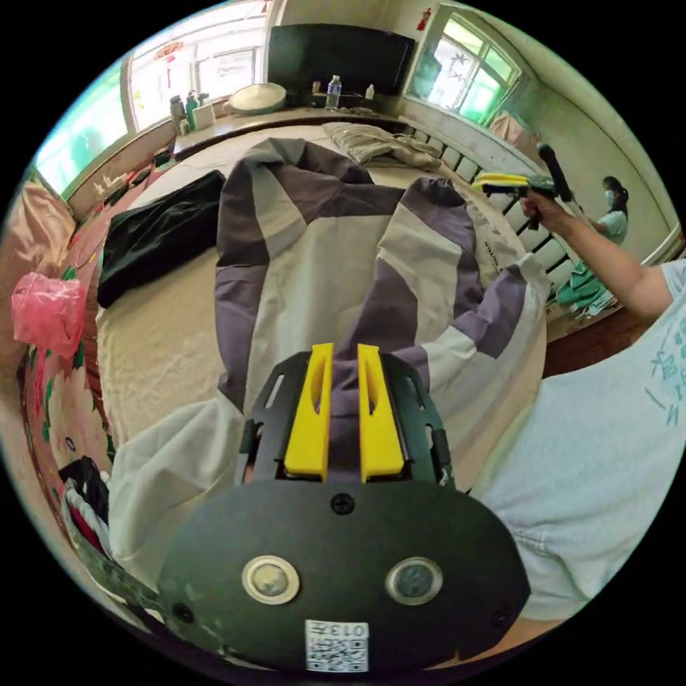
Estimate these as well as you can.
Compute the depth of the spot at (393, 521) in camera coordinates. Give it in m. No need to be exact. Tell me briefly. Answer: Looks like 0.04 m.
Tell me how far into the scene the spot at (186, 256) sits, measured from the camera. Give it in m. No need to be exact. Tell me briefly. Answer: It's 0.25 m away.
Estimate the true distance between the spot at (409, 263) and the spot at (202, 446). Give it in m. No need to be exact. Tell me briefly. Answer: My estimate is 0.35 m.
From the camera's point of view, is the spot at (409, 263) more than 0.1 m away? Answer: yes
